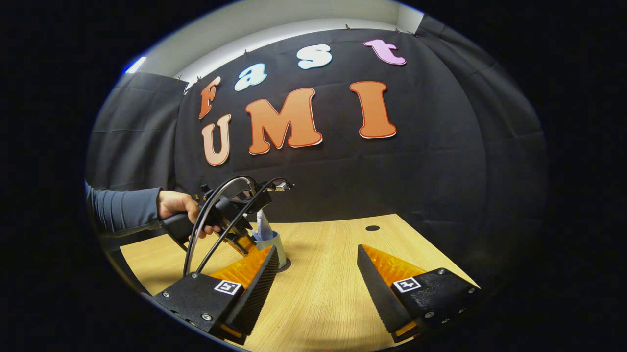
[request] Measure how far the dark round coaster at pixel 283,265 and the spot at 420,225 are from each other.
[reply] Straight line: 61.5cm.
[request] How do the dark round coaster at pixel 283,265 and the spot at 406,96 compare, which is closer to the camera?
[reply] That would be the dark round coaster at pixel 283,265.
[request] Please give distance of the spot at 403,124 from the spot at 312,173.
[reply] Around 45.0cm.
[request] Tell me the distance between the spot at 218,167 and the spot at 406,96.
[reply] Close to 104.5cm.
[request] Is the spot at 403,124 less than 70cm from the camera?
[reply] yes
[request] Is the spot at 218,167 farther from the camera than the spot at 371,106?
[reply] yes
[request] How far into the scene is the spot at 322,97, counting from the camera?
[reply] I'd say 58.0cm.
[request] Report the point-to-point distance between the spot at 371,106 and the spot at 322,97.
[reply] ~21.1cm
